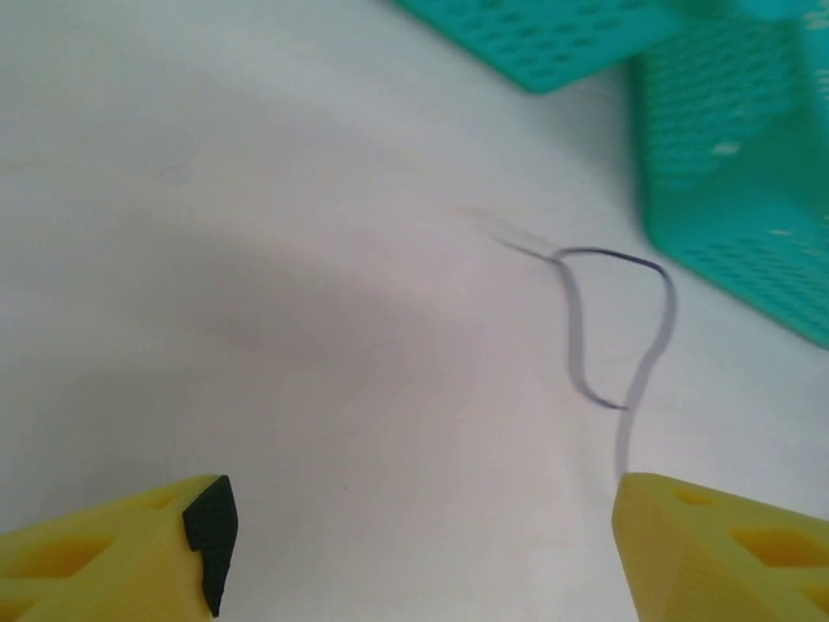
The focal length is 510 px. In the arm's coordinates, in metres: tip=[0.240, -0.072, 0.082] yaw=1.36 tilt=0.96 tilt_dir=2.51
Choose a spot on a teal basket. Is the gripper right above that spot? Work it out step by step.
Teal basket: at (732, 93)
Going straight down, the gripper lands at: (305, 509)
Offset right in the image ≈ 0.163 m
Offset up in the image ≈ 0.176 m
Image right, in the arm's axes = (cos(yaw), sin(yaw)) = (cos(1.36), sin(1.36)) = (0.209, 0.978)
Image up, in the arm's axes = (-sin(yaw), cos(yaw)) = (-0.978, 0.209)
Move = offset right · image right + offset up · image up = 0.163 · (0.209, 0.978) + 0.176 · (-0.978, 0.209) = (-0.138, 0.196) m
Goal = tip + move = (0.240, -0.072) + (-0.138, 0.196) = (0.102, 0.124) m
Distance to move = √((-0.138)² + 0.196²) = 0.240 m
Lined up (within 0.02 m)? 0.240 ≥ 0.02, so no
